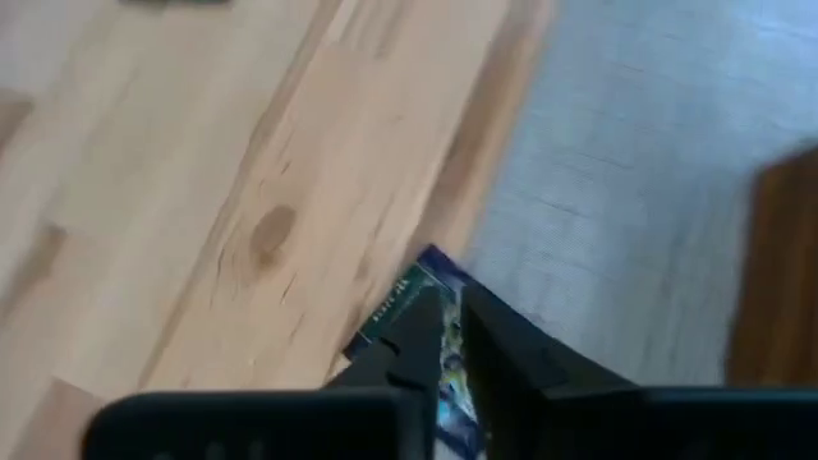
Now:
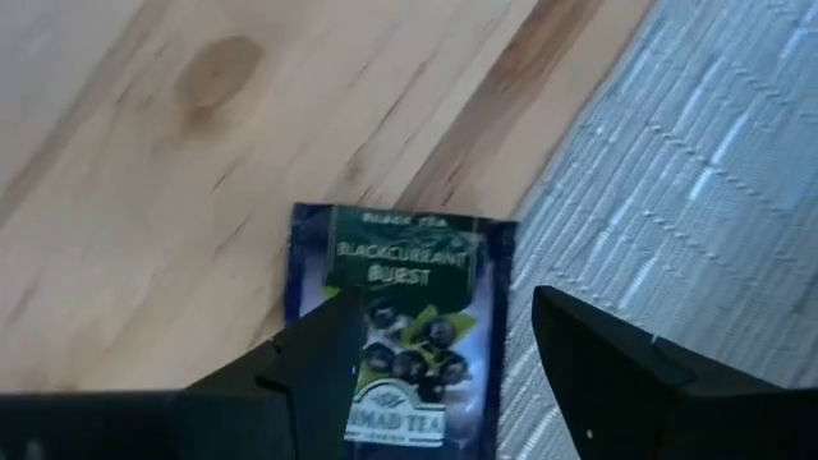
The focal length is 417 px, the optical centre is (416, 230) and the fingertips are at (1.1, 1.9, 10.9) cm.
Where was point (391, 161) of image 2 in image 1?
[385, 257]
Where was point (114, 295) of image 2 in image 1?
[237, 372]
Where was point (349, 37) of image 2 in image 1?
[343, 189]
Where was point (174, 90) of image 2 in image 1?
[249, 247]
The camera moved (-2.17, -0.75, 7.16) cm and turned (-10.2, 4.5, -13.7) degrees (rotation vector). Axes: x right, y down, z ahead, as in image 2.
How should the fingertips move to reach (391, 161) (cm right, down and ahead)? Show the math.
In image 1: (385, 257)
Lens distortion: small
Without the rotation = (385, 257) rotated by (10.2, -4.5, 13.7) degrees = (355, 171)
Parallax in x = 355 − 391 = -36 px
Pixels from centre = 355 − 416 = -61 px
Depth = (focal length × move right − pixels from centre × move ahead) / parallax = (417 × (-2.17) − (-61) × 7.16) / (-36) = (-904.89 − (-436.76)) / (-36) = -468.13 / (-36) = 13.0 cm
Right of the camera = (x − centre x) × depth / focal length = (391 − 416) × 13.0 / 417 = -0.8 cm
Down from the camera = (y − centre y) × depth / focal length = (161 − 230) × 13.0 / 417 = -2.2 cm
From the fingertips = (right, down, depth) − fingertips = (-0.8, -2.2, 13.0) − (1.1, 1.9, 10.9) = (-1.9, -4.1, 2.1) cm
Would the fingertips close on that exact spot? no
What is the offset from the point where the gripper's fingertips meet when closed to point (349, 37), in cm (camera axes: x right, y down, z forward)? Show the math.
In image 1: (343, 189)
Lens distortion: small
Without the rotation = (343, 189) rotated by (10.2, -4.5, 13.7) degrees = (327, 90)
Parallax in y = 90 − 37 = 53 px
Pixels from centre = 90 − 230 = -140 px
Depth = (focal length × move down − pixels from centre × move ahead) / parallax = (417 × (-0.75) − (-140) × 7.16) / 53 = (-312.75 − (-1002.4)) / 53 = 689.65 / 53 = 13.0 cm
Right of the camera = (x − centre x) × depth / focal length = (349 − 416) × 13.0 / 417 = -2.1 cm
Down from the camera = (y − centre y) × depth / focal length = (37 − 230) × 13.0 / 417 = -6.0 cm
From the fingertips = (right, down, depth) − fingertips = (-2.1, -6.0, 13.0) − (1.1, 1.9, 10.9) = (-3.2, -7.9, 2.1) cm
Would the fingertips close on that exact spot? no
